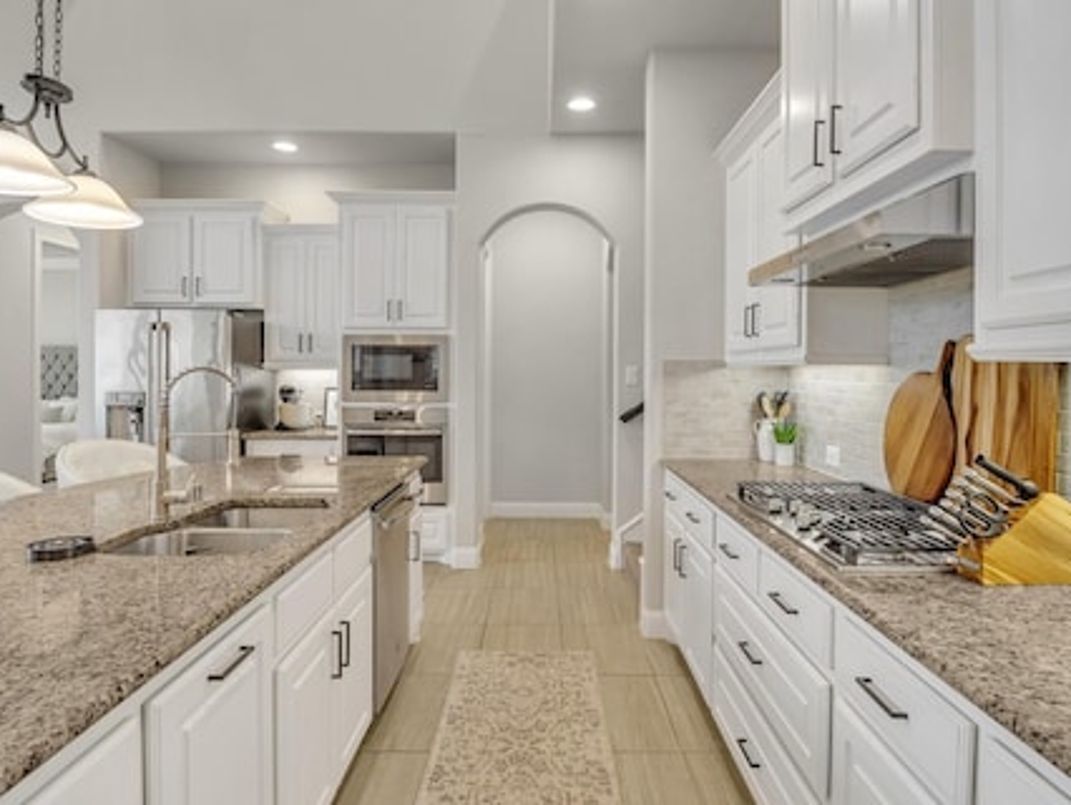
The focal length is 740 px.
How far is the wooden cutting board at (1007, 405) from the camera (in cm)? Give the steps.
Opposite edges: (958, 341), (1056, 490)
Physical size ~ 43.0 cm
Apparent size = sqrt((1056 - 958)**2 + (490 - 341)**2) = 178 px
Distance = focal length * physical size / apparent size = 740 * 43.0 / 178 = 178.8 cm
